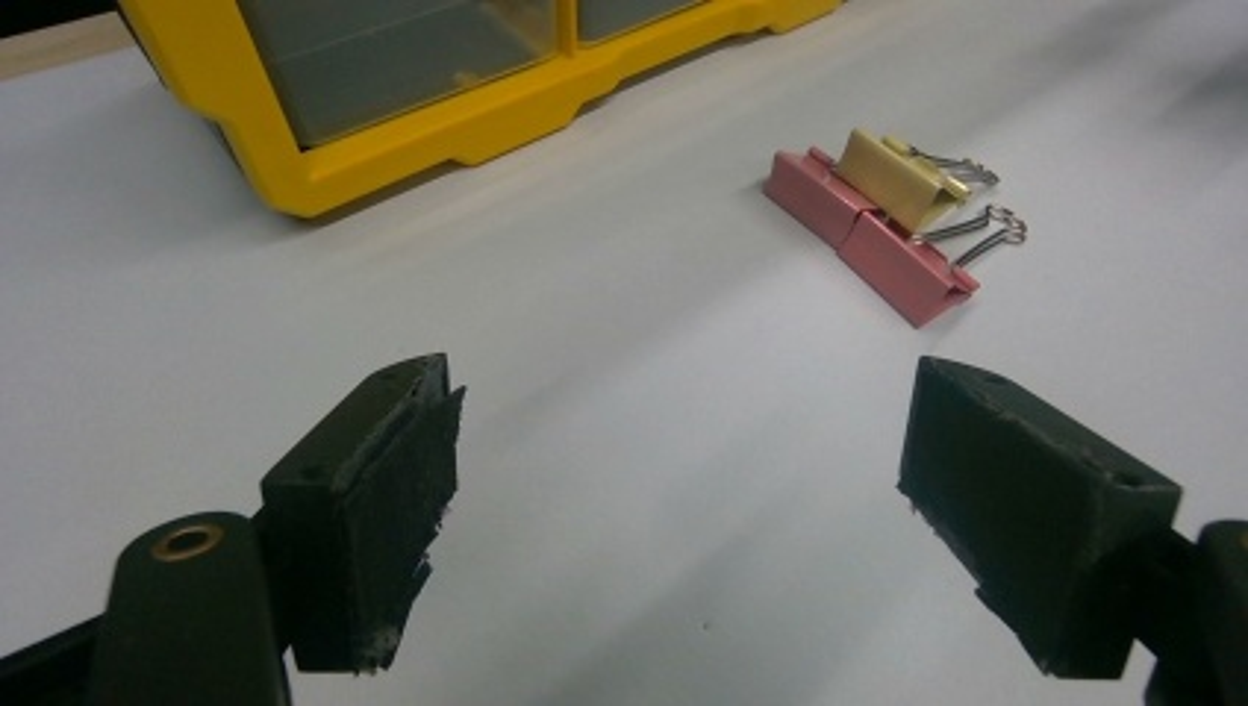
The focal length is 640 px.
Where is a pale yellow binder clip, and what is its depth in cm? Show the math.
Pixel: (910, 180)
Edges: (837, 165), (964, 202)
Apparent span = √((964 - 837)² + (202 - 165)²) = 132 px
True span ≈ 4.7 cm
Depth = focal length × true span / apparent span = 640 × 4.7 / 132 = 22.8 cm
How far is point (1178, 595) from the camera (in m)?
0.06
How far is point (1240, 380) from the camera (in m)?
0.21
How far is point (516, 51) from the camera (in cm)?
26.0
